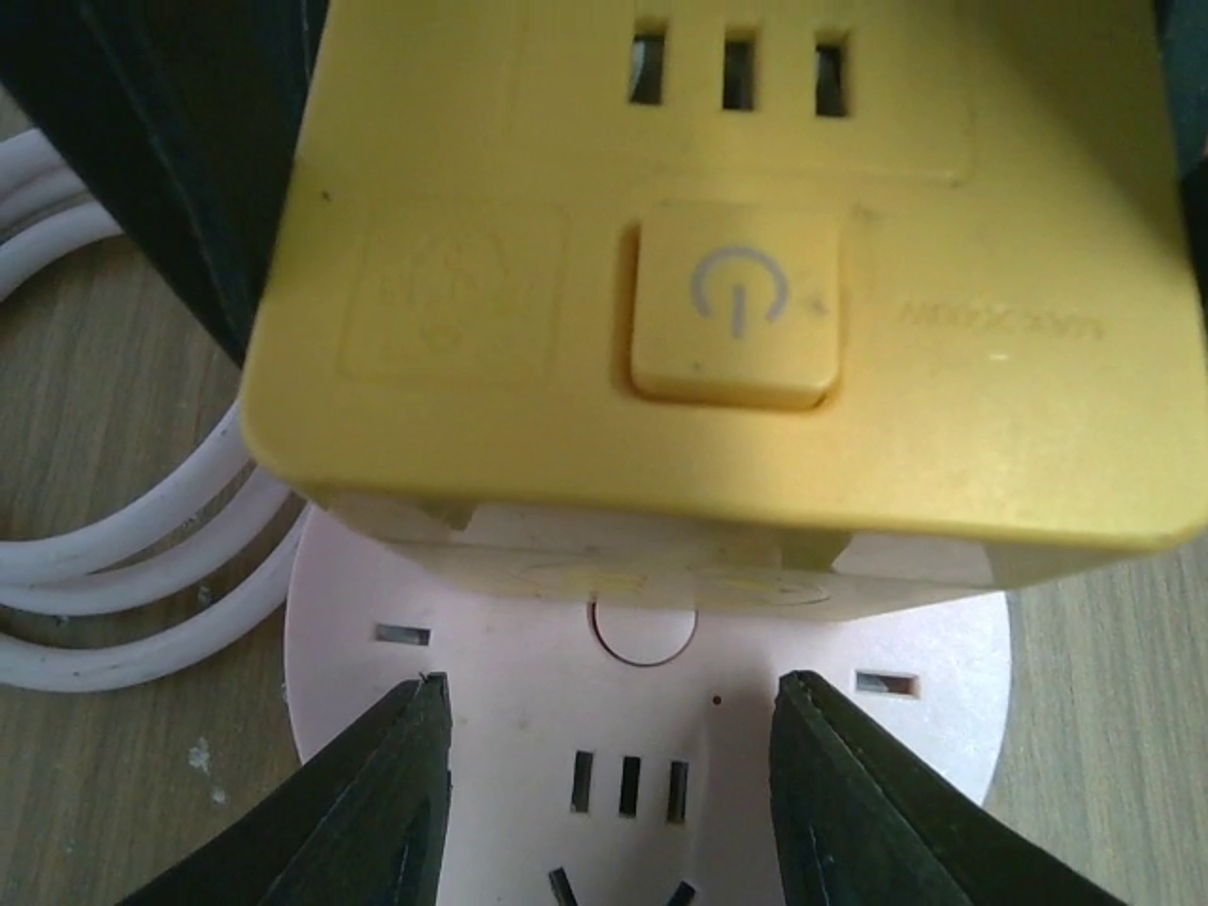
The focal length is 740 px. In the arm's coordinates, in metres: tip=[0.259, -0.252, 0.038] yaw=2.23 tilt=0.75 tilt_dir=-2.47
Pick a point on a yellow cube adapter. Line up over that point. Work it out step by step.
Yellow cube adapter: at (795, 344)
Spot straight below the gripper: (607, 725)
Gap right in the picture ≈ 0.013 m
Gap up in the picture ≈ 0.023 m
Picture right, in the arm's axes = (cos(yaw), sin(yaw)) = (cos(2.23), sin(2.23)) = (-0.612, 0.790)
Picture up, in the arm's axes = (-sin(yaw), cos(yaw)) = (-0.790, -0.612)
Move = gap right × picture right + gap up × picture up = 0.013 × (-0.612, 0.790) + 0.023 × (-0.790, -0.612) = (-0.026, -0.004) m
Target = tip + move = (0.259, -0.252) + (-0.026, -0.004) = (0.233, -0.256) m
Distance to move = √((-0.026)² + (-0.004)²) = 0.026 m
Already lined up (within 0.02 m)? 0.026 ≥ 0.02, so no
